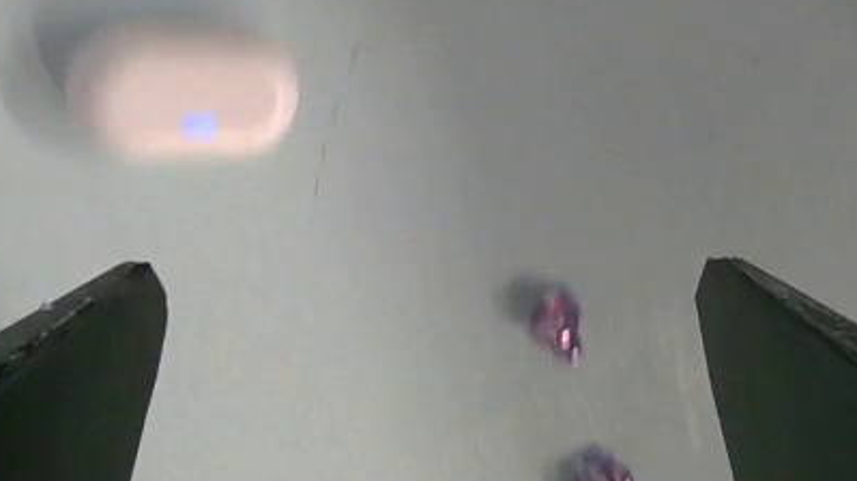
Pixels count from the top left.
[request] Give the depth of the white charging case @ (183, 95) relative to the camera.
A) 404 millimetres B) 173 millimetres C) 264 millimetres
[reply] C) 264 millimetres
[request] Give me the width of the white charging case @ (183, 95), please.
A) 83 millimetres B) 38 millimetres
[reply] B) 38 millimetres
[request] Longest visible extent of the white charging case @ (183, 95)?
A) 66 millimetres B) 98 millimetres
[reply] A) 66 millimetres
